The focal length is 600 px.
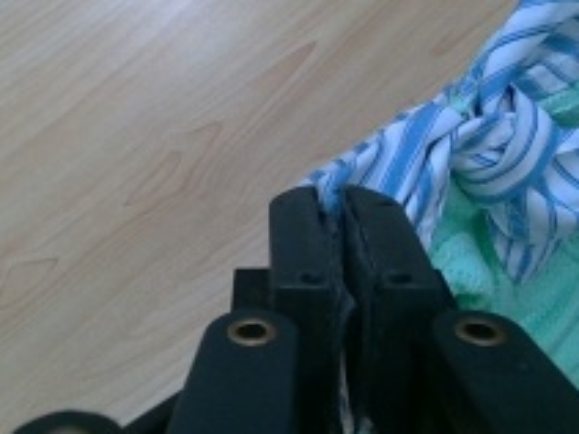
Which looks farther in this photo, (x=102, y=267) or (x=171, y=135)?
(x=171, y=135)

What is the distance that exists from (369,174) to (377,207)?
0.021m

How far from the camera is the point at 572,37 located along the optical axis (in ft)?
0.461

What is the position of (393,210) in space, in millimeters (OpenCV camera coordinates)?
(16, -1, 95)

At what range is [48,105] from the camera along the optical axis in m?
0.296

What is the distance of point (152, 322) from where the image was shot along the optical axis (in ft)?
0.788

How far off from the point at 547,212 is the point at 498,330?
6.3 centimetres

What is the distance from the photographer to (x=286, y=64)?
309 mm

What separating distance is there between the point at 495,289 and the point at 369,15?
0.727 feet

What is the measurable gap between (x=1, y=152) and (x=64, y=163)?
33mm

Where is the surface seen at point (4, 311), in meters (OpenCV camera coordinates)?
(-0.118, 0.039, 0.242)

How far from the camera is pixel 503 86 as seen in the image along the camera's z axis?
0.130m

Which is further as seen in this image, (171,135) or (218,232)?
(171,135)

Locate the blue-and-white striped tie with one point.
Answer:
(498, 144)

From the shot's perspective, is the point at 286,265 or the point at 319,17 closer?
the point at 286,265

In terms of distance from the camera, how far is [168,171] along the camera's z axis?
27.6cm

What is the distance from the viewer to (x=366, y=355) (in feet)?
0.262

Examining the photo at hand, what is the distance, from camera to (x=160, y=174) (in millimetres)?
275
